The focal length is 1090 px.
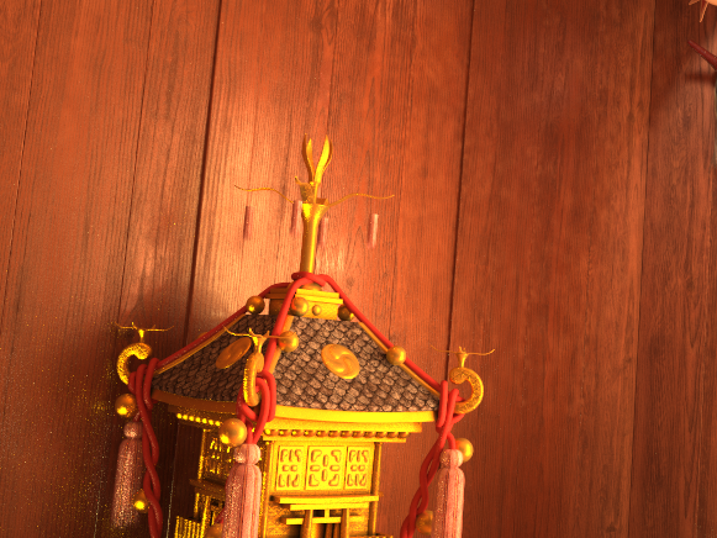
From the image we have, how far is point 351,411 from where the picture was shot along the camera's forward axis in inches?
87.2

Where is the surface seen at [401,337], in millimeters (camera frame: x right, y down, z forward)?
(119, 186, 2986)

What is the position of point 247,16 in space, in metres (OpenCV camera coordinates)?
(-0.28, -0.63, 2.71)

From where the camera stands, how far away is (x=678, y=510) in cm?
336

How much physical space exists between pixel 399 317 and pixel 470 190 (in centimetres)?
44

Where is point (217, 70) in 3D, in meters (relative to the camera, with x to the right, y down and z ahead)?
(-0.34, -0.48, 2.66)

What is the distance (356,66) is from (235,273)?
2.19 feet

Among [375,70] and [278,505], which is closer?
[278,505]

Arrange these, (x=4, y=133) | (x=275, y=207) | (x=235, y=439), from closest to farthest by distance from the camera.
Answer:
(x=235, y=439), (x=4, y=133), (x=275, y=207)

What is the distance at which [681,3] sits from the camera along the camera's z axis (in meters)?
3.55

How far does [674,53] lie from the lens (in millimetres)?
3553

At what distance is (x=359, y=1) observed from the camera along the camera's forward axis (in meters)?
2.92

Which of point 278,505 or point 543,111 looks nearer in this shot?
point 278,505

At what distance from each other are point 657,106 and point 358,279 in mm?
1343

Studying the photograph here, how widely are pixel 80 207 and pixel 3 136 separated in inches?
8.9

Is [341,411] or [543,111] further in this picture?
[543,111]

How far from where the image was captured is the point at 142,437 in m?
2.44

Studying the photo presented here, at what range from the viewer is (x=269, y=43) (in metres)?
2.76

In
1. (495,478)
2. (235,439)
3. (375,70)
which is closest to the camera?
(235,439)

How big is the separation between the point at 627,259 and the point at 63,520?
6.42 feet

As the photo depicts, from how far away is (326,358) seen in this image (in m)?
2.27

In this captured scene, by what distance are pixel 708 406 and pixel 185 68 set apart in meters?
1.87

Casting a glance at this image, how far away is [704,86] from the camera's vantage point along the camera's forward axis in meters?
3.44
